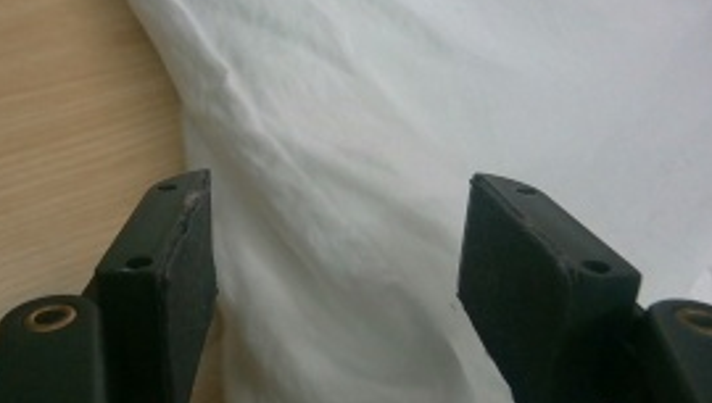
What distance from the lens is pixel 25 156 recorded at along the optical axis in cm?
15.4

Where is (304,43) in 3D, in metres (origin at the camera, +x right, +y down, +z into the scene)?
(-0.018, -0.054, 0.193)

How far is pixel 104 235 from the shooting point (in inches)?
5.82

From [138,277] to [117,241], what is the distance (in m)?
0.011

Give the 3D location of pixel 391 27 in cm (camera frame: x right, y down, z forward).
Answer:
(1.2, -6.3, 20.9)

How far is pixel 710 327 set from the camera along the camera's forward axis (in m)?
0.075

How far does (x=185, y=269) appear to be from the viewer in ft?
0.276

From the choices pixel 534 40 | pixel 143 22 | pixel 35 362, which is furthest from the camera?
pixel 534 40

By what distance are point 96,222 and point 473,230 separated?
100 mm

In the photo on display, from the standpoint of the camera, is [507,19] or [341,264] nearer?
[341,264]

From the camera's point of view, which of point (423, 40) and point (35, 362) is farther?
point (423, 40)

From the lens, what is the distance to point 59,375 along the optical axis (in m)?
0.058

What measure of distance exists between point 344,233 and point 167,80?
0.261 feet

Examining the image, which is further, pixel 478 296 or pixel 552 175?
pixel 552 175

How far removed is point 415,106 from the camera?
193mm

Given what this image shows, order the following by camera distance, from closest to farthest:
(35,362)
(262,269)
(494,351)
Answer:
(35,362) < (494,351) < (262,269)

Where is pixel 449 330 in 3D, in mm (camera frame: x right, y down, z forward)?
(21, 30, 137)

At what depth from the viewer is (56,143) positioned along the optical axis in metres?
0.158

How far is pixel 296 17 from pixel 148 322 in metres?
0.148

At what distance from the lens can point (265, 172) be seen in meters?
0.162

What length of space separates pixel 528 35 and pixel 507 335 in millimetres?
159

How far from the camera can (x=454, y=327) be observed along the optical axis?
137mm
